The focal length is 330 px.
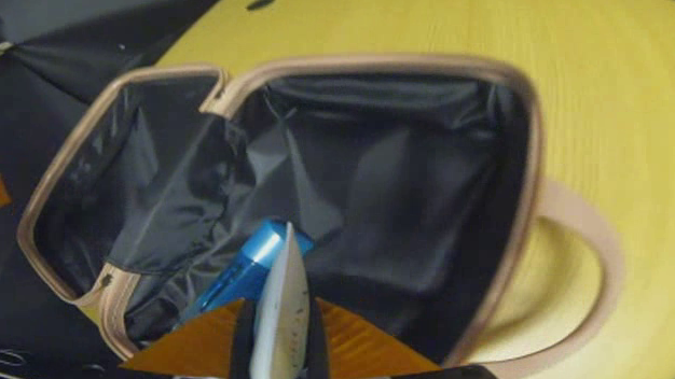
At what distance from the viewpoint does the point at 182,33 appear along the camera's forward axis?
53.6cm

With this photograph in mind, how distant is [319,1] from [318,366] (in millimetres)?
561

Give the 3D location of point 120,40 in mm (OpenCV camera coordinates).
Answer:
(-393, -336, 451)

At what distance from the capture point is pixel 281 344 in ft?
0.34

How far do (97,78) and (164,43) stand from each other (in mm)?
161

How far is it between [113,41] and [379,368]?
0.68m

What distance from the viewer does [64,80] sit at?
430 mm

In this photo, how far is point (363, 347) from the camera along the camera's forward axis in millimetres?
101

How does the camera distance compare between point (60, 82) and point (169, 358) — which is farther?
point (60, 82)

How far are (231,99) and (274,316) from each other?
0.24 meters

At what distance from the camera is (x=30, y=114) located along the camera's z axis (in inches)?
16.62

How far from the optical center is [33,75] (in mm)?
368

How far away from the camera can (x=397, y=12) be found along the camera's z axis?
1.238ft

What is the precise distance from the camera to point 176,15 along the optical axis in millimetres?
485

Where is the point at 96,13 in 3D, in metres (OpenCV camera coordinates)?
(-0.411, -0.382, 0.374)

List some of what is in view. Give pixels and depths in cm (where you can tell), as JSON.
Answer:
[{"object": "suitcase", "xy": [528, 141]}, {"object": "blue bottle", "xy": [243, 277]}, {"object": "table", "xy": [660, 87]}, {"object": "white tube", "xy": [280, 318], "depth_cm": 11.2}, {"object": "beige carry handle", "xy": [590, 258]}]
